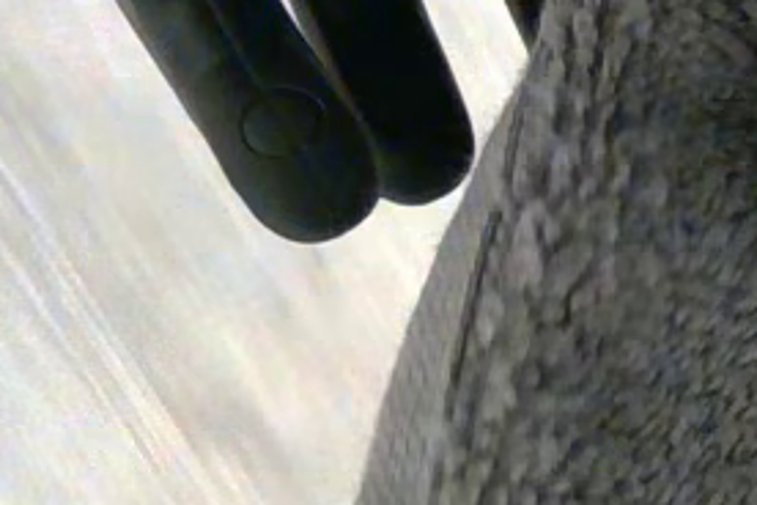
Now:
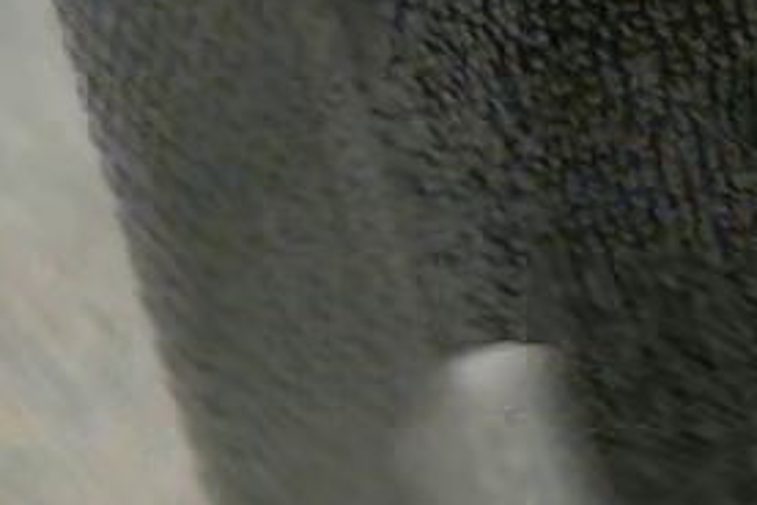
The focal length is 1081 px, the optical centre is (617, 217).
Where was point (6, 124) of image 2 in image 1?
out of view
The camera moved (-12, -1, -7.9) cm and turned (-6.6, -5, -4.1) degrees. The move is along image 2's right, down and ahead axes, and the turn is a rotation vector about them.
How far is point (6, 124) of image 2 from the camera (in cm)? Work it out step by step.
Same point in image 1: out of view, so can't triangulate
Estimated depth ≈ 58.1 cm
